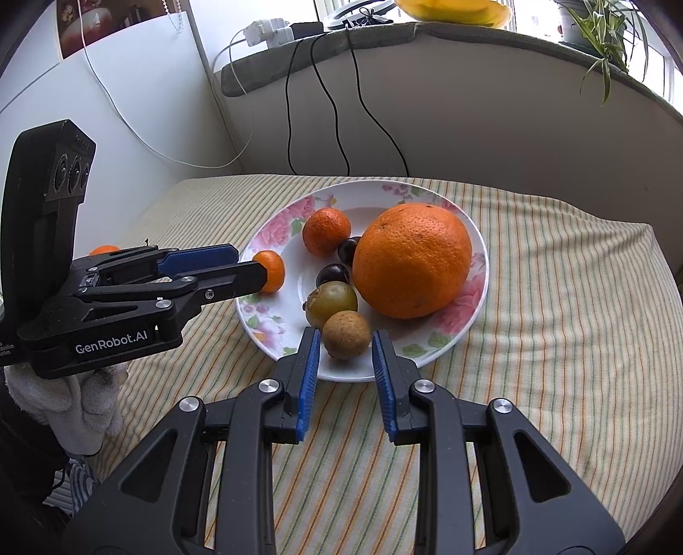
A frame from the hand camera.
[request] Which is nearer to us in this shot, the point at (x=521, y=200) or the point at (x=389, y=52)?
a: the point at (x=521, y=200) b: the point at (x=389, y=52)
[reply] a: the point at (x=521, y=200)
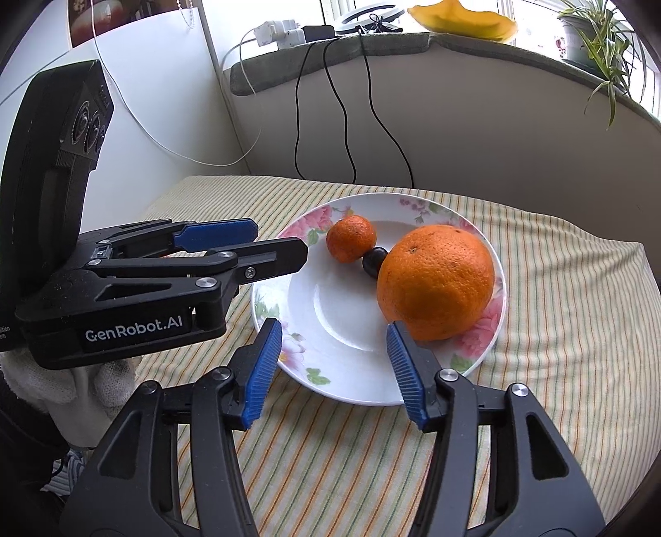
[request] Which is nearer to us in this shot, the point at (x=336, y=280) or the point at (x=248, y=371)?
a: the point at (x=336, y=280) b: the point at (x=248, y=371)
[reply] b: the point at (x=248, y=371)
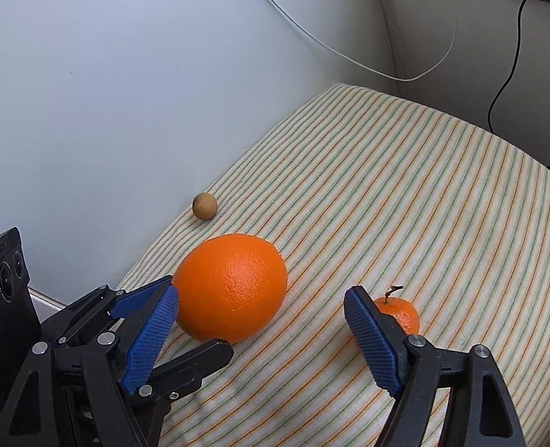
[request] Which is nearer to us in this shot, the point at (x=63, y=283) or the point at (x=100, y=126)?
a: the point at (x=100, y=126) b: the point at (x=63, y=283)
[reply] a: the point at (x=100, y=126)
